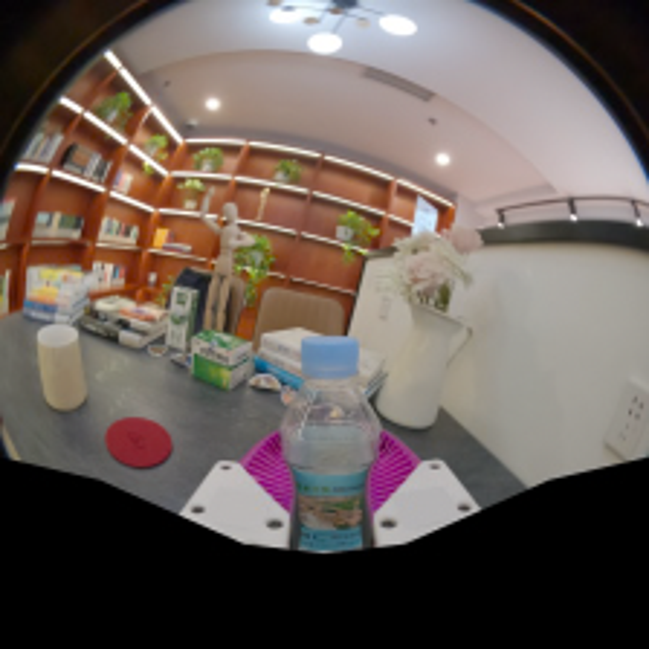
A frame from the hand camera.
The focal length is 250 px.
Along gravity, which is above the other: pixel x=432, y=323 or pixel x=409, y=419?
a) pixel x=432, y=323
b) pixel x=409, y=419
a
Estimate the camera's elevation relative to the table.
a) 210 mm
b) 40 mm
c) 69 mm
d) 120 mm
a
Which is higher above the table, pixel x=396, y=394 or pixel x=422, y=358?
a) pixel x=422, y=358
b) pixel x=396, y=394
a
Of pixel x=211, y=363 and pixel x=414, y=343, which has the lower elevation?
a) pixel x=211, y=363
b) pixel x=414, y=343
a
